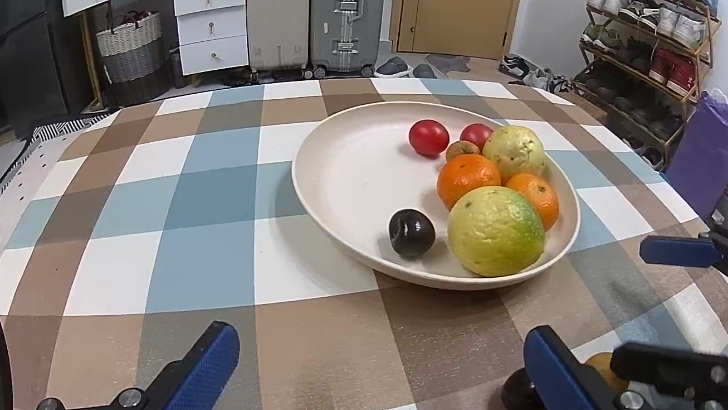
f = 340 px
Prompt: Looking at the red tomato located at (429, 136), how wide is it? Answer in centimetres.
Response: Approximately 3.1 centimetres.

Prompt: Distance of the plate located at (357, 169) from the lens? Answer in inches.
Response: About 9.8 inches.

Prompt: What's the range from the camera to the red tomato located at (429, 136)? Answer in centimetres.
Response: I'd say 25.5 centimetres.

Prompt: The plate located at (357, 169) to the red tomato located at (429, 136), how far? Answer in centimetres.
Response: Estimated: 6.1 centimetres.

